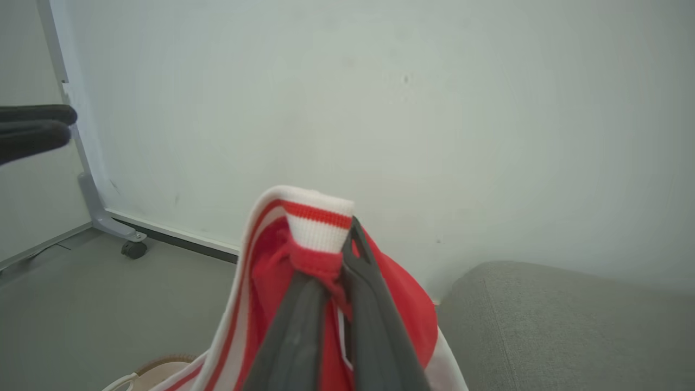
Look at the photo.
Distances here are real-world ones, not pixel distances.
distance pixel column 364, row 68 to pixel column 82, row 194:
90.9 cm
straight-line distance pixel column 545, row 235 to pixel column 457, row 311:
26.8 cm
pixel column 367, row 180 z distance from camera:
60.6 cm
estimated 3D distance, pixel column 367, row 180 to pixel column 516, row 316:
38.2 cm
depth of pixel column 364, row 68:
51.2 cm
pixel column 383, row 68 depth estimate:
50.3 cm
